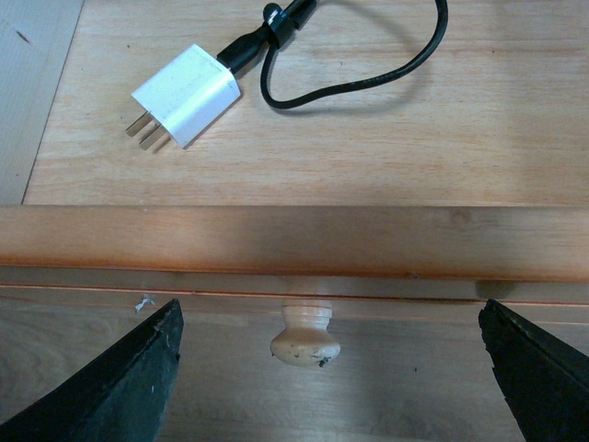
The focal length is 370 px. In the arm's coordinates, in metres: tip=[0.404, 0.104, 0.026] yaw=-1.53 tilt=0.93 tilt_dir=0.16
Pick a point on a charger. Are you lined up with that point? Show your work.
Charger: pixel (189, 94)
Going straight down, the gripper lands at: (324, 307)
Gap right in the picture ≈ -0.071 m
Gap up in the picture ≈ 0.119 m
Picture right, in the arm's axes = (cos(yaw), sin(yaw)) = (cos(-1.53), sin(-1.53)) = (0.041, -0.999)
Picture up, in the arm's axes = (-sin(yaw), cos(yaw)) = (0.999, 0.041)
Move = gap right · picture right + gap up · picture up = -0.071 · (0.041, -0.999) + 0.119 · (0.999, 0.041) = (0.116, 0.076) m
New position = tip + move = (0.404, 0.104) + (0.116, 0.076) = (0.520, 0.180) m
Distance to move = √(0.116² + 0.076²) = 0.139 m
Lined up (within 0.02 m)? 0.139 ≥ 0.02, so no
